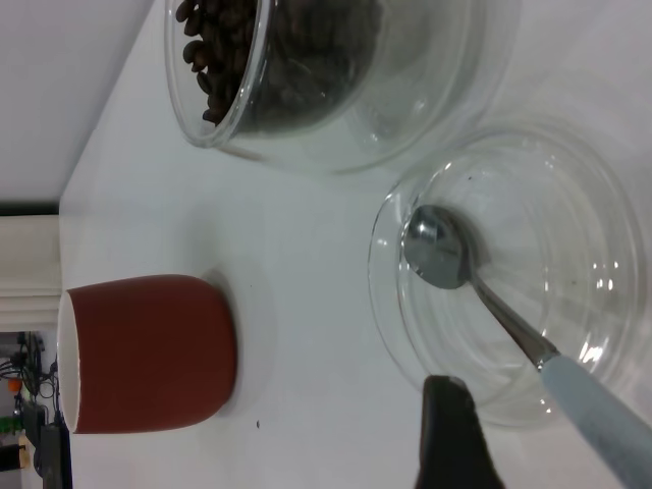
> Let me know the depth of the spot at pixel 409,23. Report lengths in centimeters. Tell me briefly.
The spot at pixel 409,23 lies at roughly 19.9 centimeters from the camera.
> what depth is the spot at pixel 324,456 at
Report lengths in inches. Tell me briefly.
The spot at pixel 324,456 sits 11.3 inches from the camera.
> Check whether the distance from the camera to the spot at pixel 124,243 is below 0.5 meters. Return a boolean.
False
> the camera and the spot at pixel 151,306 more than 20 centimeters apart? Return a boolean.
True
